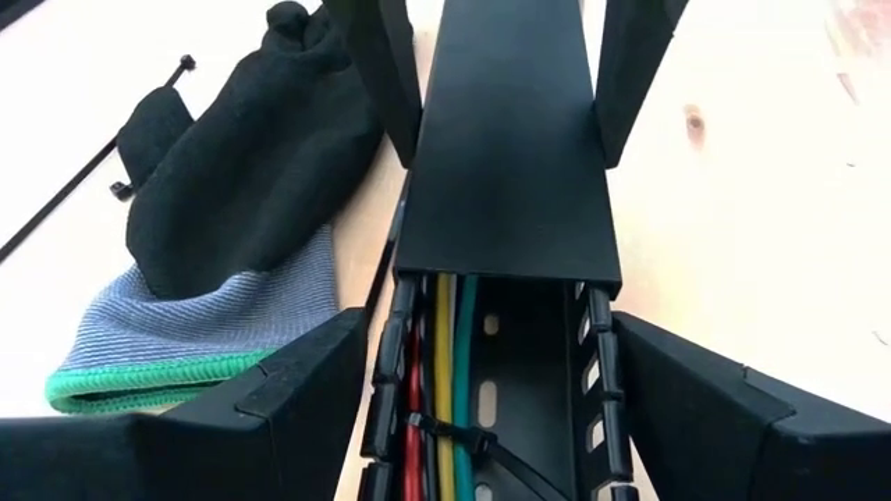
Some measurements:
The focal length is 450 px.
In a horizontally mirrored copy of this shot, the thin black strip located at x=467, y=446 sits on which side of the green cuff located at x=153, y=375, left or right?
left
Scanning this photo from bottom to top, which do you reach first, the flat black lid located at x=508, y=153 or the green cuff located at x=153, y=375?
the green cuff
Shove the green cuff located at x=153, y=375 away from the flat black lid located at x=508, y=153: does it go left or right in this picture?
left
